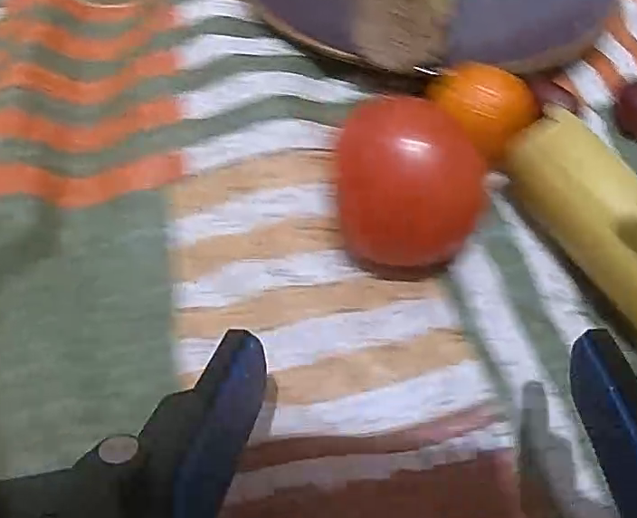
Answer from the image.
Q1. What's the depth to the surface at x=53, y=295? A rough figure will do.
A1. By my estimate, the surface at x=53, y=295 is 169 mm from the camera.

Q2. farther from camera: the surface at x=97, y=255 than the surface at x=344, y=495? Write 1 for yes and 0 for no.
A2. 1

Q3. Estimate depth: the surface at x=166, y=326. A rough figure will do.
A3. The camera sees the surface at x=166, y=326 at a depth of 166 mm.

